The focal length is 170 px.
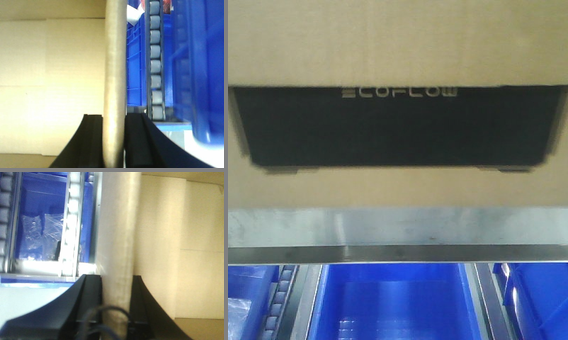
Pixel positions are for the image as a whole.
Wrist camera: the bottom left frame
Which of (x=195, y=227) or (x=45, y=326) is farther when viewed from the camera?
(x=195, y=227)

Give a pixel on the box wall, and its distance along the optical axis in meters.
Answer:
[161,242], 0.318 meters

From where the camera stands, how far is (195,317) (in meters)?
0.339

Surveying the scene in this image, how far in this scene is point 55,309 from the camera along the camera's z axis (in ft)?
0.244

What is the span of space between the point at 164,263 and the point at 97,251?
18.8cm

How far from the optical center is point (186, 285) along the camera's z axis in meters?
0.337

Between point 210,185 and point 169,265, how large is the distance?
18.1 cm

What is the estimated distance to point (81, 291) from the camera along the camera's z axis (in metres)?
0.094

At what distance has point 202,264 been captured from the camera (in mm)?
344

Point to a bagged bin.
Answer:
(42, 235)

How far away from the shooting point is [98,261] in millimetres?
139

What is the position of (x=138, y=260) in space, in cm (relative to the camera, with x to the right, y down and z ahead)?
(5.5, 2.4, 31.5)

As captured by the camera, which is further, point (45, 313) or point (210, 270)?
point (210, 270)

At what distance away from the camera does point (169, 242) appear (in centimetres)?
31.9

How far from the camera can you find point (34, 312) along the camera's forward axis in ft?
0.232

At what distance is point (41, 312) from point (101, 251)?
63 millimetres

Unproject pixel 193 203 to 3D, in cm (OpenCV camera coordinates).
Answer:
(16.7, -8.6, 33.9)

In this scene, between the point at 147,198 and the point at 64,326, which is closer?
the point at 64,326

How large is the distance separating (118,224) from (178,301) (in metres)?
0.307
